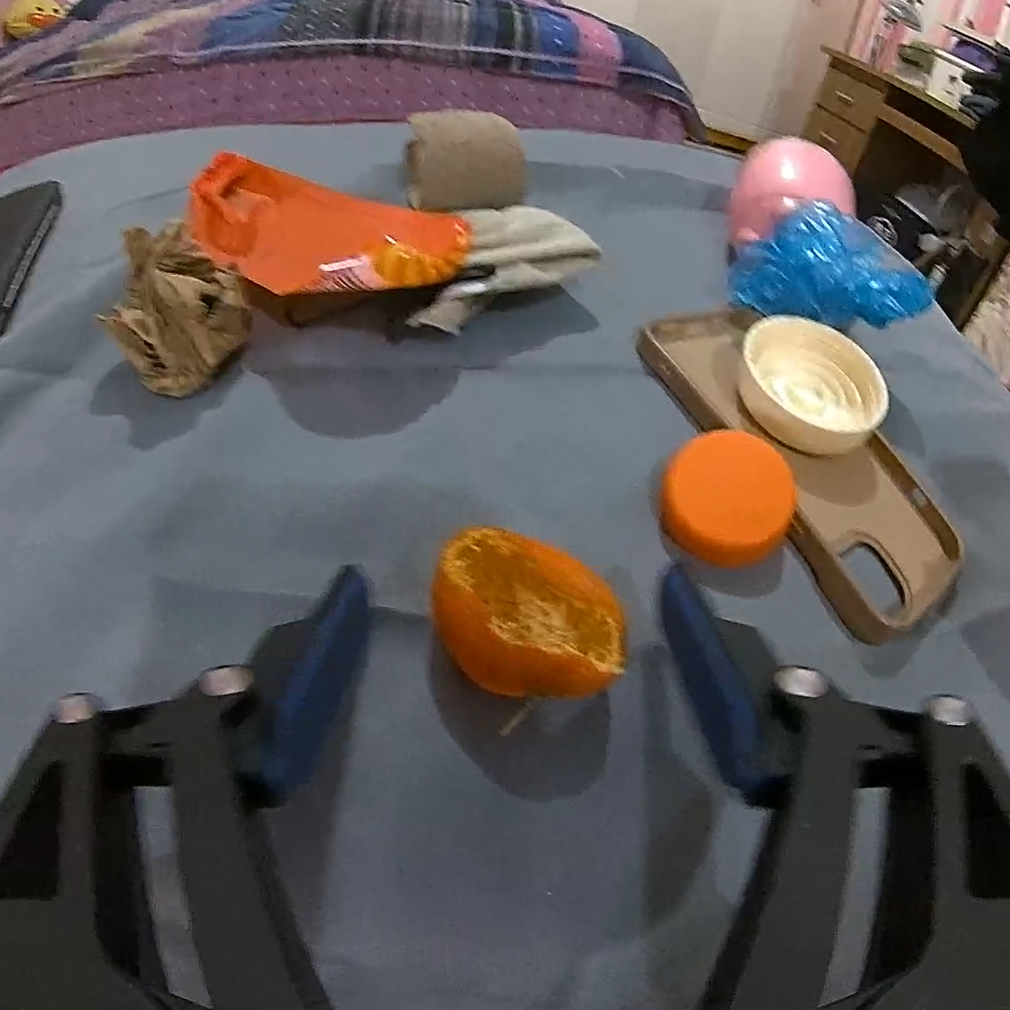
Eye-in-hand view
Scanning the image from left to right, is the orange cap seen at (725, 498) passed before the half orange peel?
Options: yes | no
no
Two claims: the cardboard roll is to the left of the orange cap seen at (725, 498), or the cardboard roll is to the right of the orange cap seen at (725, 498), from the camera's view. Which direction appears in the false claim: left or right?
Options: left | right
right
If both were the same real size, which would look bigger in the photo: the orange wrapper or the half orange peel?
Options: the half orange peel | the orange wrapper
the half orange peel
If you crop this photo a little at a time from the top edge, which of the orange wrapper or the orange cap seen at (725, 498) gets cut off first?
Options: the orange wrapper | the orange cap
the orange wrapper
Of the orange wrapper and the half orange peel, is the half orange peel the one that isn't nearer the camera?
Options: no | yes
no
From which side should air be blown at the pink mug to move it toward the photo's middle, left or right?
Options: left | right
right
